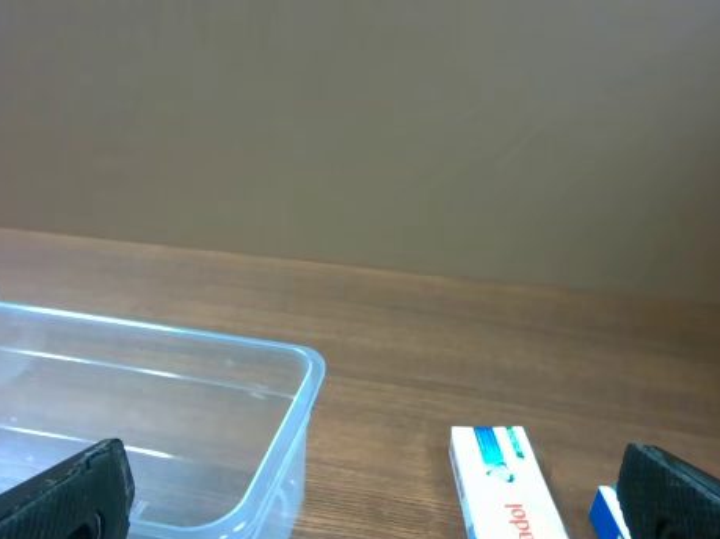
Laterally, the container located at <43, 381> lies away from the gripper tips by 8.9 inches to the left.
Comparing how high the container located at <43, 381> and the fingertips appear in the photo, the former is higher.
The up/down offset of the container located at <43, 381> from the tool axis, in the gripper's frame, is 4.9 inches down.
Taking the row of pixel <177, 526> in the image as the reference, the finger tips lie above it.
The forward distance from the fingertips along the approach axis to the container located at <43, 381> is 7.8 inches.
